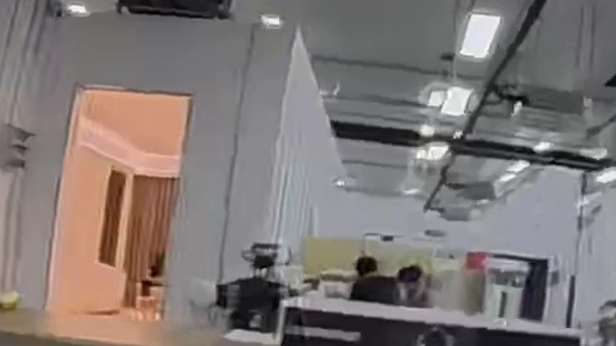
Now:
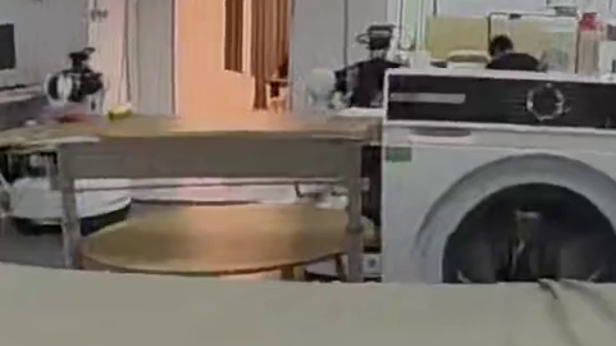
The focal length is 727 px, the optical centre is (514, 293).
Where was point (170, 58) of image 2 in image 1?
[48, 242]
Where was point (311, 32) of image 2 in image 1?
[190, 236]
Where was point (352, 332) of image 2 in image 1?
out of view
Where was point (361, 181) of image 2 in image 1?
out of view
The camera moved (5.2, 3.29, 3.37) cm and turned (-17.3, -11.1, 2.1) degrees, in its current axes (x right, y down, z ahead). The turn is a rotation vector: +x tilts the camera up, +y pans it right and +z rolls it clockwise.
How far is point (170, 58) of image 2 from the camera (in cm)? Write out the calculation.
Same point in image 1: (48, 242)
Lens distortion: too large to triangulate
Estimated depth ≈ 582.8 cm
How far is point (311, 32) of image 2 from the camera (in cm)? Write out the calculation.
Same point in image 1: (190, 236)
Lens distortion: too large to triangulate
Estimated depth ≈ 583.7 cm
